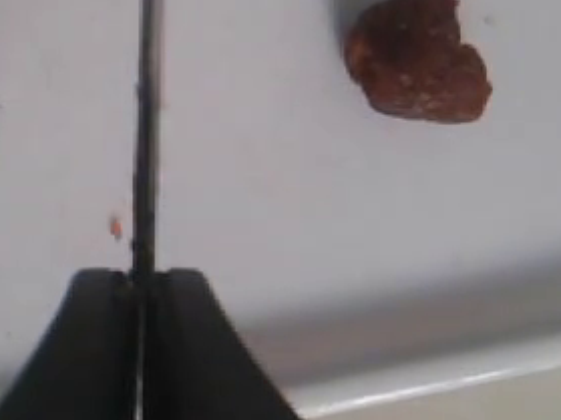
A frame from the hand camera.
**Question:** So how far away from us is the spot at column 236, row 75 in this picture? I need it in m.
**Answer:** 0.223 m

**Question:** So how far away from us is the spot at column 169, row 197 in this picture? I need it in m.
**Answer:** 0.223 m

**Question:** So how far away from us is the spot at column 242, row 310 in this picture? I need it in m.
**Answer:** 0.225 m

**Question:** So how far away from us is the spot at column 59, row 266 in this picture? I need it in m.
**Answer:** 0.222 m

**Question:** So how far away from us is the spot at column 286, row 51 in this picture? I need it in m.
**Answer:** 0.223 m

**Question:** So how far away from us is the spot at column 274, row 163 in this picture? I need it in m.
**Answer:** 0.224 m

